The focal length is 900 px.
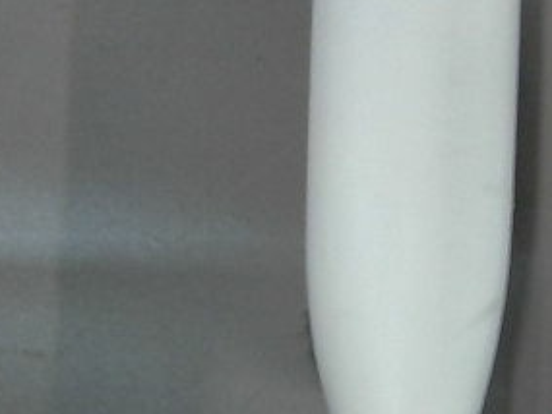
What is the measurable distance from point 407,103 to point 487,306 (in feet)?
0.13

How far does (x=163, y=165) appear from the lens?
0.715 ft

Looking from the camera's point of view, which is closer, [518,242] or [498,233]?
[498,233]

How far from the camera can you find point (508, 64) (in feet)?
0.55

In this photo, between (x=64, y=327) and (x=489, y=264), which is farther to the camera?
(x=64, y=327)

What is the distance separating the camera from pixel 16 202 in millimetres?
216

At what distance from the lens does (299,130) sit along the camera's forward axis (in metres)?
0.22

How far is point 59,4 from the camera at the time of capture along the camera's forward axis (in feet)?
0.74

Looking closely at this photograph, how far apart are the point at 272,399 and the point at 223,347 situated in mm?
17

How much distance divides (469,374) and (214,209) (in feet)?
0.27

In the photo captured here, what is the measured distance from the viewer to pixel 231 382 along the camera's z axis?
0.686ft

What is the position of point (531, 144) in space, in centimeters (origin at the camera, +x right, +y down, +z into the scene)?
(6.3, -1.5, 22.0)

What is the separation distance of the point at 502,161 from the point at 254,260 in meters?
0.07

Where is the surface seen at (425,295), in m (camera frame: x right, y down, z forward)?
(0.026, 0.016, 0.157)

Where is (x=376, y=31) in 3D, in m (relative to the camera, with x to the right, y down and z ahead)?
(0.018, -0.031, 0.165)

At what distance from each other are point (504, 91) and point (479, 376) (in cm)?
5.3

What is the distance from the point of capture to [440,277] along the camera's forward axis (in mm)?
158

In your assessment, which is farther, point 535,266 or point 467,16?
point 535,266

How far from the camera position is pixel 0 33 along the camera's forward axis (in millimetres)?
223

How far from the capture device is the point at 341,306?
15.8 centimetres

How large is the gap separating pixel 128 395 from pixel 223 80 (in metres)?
0.08
